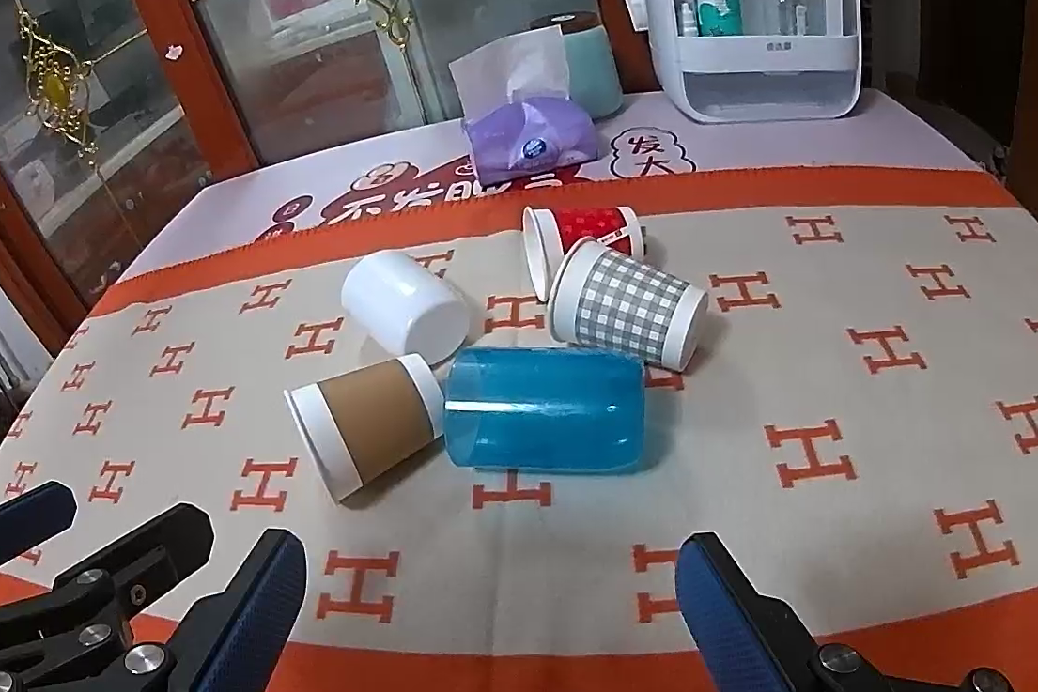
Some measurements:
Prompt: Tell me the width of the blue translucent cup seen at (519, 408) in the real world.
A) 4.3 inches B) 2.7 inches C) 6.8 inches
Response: B

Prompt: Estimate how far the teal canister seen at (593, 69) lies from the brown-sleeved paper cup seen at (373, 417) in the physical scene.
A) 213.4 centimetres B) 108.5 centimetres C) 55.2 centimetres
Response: C

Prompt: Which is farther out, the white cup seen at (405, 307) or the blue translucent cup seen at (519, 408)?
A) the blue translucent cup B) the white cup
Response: B

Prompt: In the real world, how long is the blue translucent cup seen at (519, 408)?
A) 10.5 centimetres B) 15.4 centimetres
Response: A

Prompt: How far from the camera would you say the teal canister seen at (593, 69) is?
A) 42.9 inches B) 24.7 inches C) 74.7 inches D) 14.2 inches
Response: B

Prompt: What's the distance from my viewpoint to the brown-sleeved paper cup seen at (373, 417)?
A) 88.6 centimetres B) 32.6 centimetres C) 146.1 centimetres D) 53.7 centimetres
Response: B

